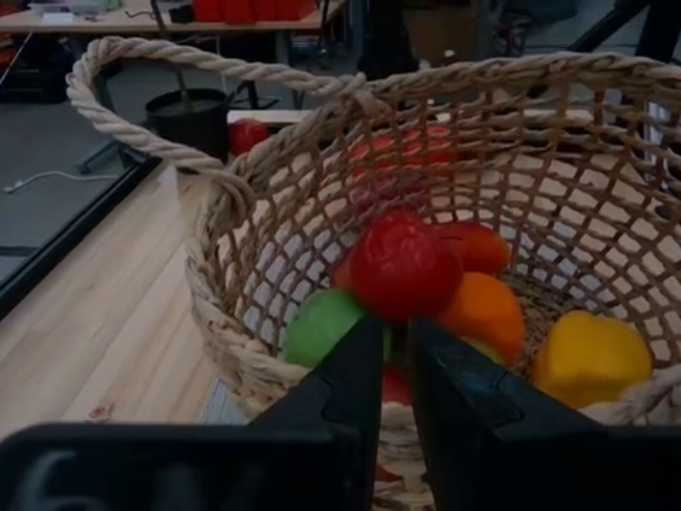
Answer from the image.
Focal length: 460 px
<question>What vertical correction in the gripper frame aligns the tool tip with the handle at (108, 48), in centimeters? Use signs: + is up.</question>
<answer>+8.1</answer>
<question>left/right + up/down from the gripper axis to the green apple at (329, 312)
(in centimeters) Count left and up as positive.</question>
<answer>(+3.2, -8.7)</answer>
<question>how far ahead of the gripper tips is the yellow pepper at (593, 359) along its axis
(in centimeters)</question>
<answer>15.4</answer>
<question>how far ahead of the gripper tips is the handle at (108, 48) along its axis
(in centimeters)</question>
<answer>18.7</answer>
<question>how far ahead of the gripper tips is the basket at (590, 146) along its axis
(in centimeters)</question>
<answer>22.6</answer>
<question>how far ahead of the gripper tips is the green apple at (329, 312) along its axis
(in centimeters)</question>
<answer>19.0</answer>
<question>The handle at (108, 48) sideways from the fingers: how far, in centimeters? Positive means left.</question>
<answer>+15.4</answer>
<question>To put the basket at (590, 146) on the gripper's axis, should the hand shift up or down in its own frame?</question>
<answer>up</answer>
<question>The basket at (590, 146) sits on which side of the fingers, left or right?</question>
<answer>right</answer>
